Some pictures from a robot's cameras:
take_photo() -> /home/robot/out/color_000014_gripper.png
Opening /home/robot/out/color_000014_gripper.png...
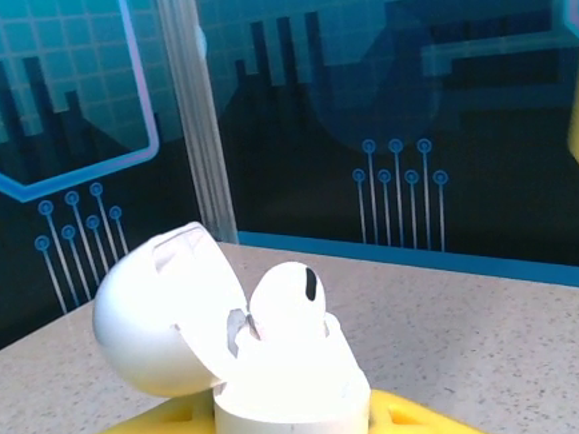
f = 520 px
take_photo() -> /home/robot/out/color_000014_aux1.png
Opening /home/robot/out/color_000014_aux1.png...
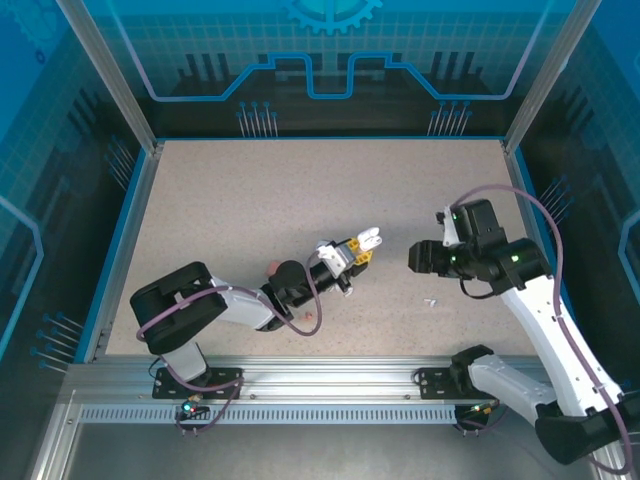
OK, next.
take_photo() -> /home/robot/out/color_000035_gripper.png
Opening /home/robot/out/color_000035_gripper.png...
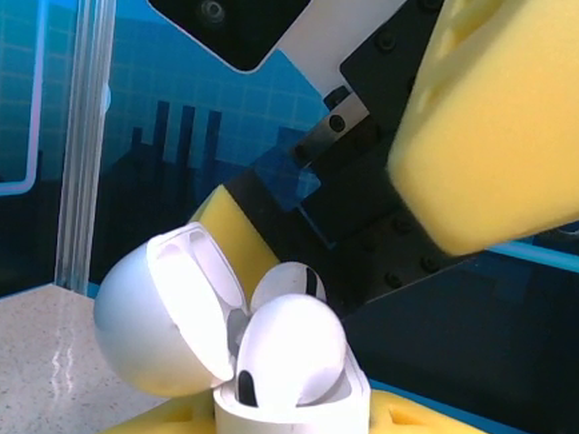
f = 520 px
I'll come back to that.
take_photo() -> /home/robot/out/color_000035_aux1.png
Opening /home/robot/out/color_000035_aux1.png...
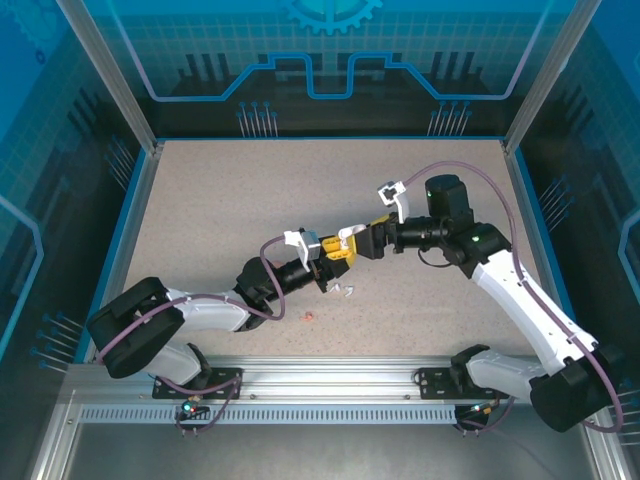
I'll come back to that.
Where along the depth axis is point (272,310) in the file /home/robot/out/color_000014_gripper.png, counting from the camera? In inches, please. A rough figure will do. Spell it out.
three inches
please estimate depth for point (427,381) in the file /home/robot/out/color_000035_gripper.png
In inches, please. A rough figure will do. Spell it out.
twenty-six inches
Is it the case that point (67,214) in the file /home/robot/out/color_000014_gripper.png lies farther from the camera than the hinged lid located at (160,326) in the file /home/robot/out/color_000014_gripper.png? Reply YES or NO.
YES
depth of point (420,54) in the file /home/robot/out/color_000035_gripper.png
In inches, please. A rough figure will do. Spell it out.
five inches
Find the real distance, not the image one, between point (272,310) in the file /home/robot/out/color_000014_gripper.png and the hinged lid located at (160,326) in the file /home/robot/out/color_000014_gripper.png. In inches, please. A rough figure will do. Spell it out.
one inch
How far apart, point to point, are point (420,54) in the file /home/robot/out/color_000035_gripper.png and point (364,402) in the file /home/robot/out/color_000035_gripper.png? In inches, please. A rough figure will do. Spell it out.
four inches
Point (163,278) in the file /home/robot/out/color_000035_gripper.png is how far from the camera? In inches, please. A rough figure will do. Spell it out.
three inches
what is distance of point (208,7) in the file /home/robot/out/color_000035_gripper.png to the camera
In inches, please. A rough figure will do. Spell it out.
six inches
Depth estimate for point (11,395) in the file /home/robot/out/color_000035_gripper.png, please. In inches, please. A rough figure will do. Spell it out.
twenty inches
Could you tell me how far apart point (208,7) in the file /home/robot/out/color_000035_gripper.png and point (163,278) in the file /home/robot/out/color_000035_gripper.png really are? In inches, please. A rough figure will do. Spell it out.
four inches
